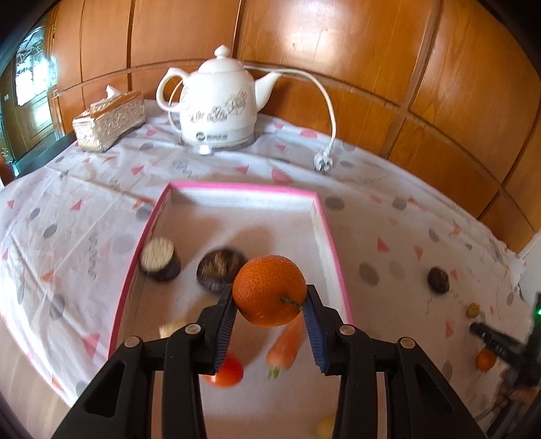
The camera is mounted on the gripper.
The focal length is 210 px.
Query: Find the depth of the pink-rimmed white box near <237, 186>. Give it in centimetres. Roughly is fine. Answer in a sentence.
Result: The z-distance from the camera to the pink-rimmed white box near <237, 186> is 24 cm.
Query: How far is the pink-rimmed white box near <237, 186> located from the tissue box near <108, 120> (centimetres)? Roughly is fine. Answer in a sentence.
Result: The pink-rimmed white box near <237, 186> and the tissue box near <108, 120> sit about 37 cm from each other.
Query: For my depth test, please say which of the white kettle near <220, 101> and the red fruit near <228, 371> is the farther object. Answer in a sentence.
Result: Of the two, the white kettle near <220, 101> and the red fruit near <228, 371>, the farther is the white kettle.
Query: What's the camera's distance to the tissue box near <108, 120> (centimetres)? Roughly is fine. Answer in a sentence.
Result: The image puts the tissue box near <108, 120> at a depth of 30 cm.
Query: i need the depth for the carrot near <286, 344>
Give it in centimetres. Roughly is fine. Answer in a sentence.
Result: Measured from the camera, the carrot near <286, 344> is 14 cm away.
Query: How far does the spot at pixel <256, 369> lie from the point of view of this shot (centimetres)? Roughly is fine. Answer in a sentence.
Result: From where the picture was taken, the spot at pixel <256, 369> is about 14 cm away.
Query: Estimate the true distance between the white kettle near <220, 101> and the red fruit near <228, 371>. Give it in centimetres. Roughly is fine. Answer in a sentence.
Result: The segment joining the white kettle near <220, 101> and the red fruit near <228, 371> has a length of 35 cm.
